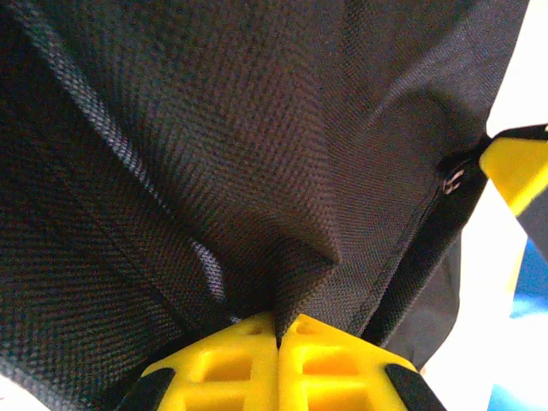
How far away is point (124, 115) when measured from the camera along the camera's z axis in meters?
0.062

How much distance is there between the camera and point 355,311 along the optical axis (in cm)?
13.2

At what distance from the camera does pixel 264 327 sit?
0.081 meters

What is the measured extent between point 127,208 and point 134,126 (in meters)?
0.019

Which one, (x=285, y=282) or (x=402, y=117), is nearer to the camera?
(x=285, y=282)

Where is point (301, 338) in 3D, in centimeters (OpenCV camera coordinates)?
(0.6, 3.0, 7.5)

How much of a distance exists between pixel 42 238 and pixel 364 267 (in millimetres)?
108

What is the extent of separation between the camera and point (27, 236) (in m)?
0.058

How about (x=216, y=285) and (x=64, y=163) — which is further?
(x=216, y=285)

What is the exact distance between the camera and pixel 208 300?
8.6cm

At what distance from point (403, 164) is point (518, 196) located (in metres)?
0.051

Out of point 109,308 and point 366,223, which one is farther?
point 366,223

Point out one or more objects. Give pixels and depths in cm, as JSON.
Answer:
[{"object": "large black fabric backpack", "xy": [214, 154], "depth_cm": 6.6}]

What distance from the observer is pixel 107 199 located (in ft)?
0.228

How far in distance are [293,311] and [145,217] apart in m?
0.040

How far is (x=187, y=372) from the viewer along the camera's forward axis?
2.48 inches

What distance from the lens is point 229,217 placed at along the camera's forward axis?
77mm

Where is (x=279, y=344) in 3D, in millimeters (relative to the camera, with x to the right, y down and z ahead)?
(1, 31, 73)
